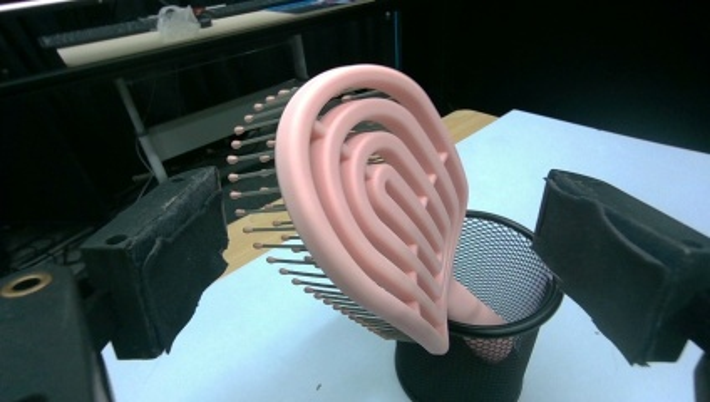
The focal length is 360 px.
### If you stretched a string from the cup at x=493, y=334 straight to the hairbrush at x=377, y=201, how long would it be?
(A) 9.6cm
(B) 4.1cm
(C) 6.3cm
A

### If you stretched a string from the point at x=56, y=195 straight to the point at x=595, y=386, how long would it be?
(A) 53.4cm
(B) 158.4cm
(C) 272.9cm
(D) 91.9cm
B

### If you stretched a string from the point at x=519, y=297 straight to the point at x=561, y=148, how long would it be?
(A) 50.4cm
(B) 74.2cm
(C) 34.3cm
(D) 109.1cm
C

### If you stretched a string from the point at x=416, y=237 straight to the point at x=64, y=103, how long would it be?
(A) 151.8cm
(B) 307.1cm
A

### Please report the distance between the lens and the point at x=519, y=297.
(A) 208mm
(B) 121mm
A

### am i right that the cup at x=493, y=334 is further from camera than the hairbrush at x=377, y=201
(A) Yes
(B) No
A

